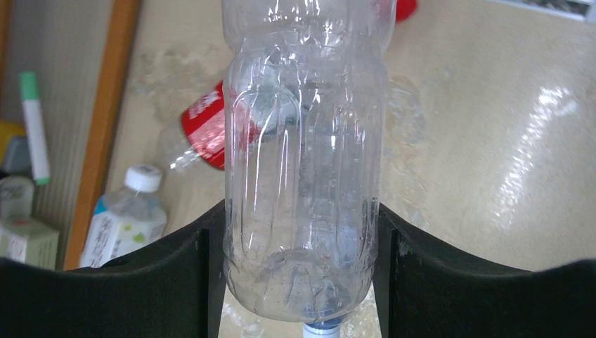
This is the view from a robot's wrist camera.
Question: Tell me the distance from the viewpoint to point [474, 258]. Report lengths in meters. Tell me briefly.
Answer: 0.078 m.

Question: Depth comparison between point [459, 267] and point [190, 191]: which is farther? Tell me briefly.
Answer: The more distant is point [190, 191].

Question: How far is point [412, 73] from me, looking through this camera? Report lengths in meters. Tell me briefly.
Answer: I'd say 0.240 m.

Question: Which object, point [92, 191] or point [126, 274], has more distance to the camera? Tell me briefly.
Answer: Point [92, 191] is farther.

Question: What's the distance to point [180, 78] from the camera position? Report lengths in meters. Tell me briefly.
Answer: Its depth is about 0.303 m.

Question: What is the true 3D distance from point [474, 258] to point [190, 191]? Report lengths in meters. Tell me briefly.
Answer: That's roughly 0.287 m.

